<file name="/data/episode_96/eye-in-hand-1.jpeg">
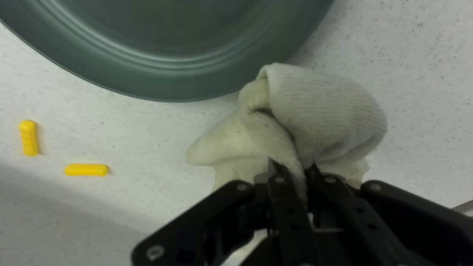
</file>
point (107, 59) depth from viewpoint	23 cm.
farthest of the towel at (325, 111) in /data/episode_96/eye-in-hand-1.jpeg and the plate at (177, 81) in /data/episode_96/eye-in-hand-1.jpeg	The plate.
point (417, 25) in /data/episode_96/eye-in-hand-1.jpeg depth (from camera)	21 cm.
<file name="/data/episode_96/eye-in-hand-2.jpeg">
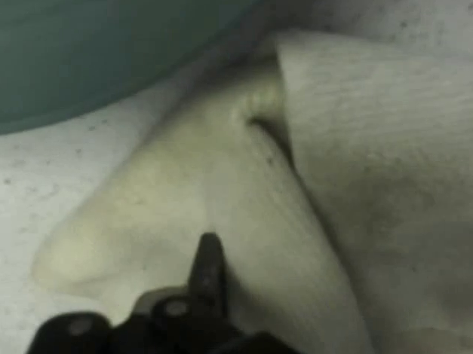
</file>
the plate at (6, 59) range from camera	14 cm.
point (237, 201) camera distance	14 cm.
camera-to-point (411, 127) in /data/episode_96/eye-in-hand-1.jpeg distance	27 cm.
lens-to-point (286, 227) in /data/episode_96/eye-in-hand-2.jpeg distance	13 cm.
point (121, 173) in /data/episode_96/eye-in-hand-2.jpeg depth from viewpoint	17 cm.
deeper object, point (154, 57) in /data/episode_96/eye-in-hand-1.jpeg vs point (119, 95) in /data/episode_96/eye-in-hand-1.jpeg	Point (119, 95) in /data/episode_96/eye-in-hand-1.jpeg.
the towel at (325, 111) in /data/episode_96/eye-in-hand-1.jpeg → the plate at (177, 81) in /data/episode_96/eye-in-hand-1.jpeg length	14 cm.
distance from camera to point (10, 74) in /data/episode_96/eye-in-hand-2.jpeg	14 cm.
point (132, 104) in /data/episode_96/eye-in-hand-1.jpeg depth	28 cm.
